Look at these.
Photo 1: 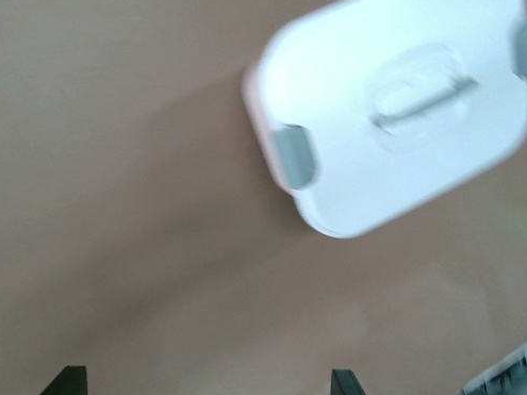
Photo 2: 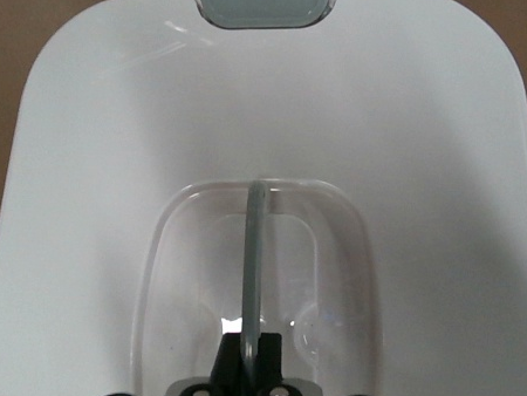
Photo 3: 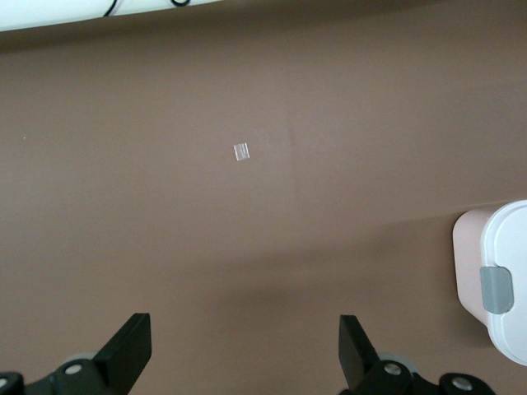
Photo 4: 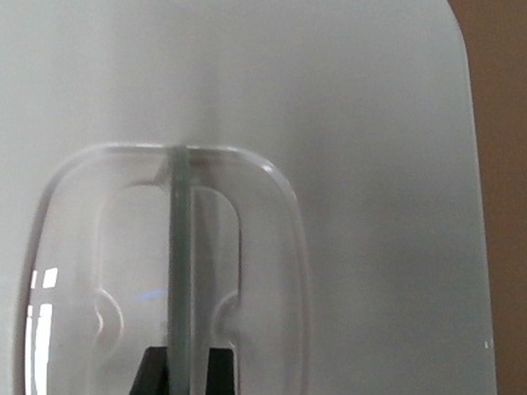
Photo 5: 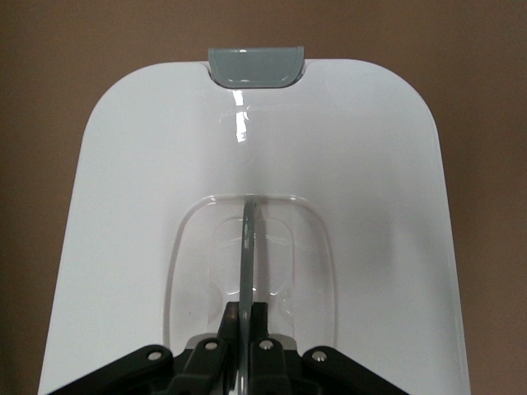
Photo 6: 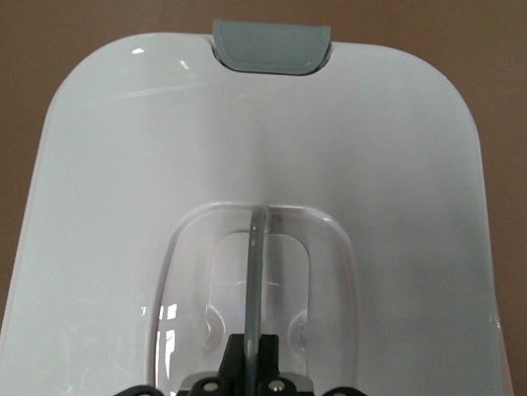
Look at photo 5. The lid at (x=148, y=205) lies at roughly 19.9 centimeters from the camera.
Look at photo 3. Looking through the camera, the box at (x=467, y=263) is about 51.6 centimeters away.
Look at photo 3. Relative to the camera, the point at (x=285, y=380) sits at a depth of 60.8 centimeters.
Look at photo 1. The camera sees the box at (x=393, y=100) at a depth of 46.2 centimeters.
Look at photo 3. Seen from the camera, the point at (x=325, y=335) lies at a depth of 59.9 centimeters.
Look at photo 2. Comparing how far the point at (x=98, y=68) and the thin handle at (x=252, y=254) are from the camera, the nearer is the thin handle at (x=252, y=254).
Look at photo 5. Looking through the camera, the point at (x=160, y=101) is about 21.1 centimeters away.
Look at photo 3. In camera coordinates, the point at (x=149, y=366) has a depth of 61.4 centimeters.
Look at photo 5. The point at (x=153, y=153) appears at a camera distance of 20.6 centimeters.
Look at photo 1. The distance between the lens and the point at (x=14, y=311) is 49.2 centimeters.
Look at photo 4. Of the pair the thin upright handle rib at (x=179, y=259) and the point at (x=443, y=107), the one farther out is the point at (x=443, y=107).
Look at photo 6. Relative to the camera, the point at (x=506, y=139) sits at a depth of 36.6 centimeters.
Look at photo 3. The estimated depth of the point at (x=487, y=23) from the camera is 55.5 centimeters.
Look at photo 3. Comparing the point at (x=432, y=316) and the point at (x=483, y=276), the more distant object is the point at (x=432, y=316).
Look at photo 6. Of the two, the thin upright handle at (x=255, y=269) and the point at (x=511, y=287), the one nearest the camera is the thin upright handle at (x=255, y=269).
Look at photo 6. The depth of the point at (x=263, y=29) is 21.7 centimeters.
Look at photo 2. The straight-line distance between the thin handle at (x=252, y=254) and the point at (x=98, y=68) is 11.8 centimeters.
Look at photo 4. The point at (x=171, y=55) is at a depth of 18.9 centimeters.
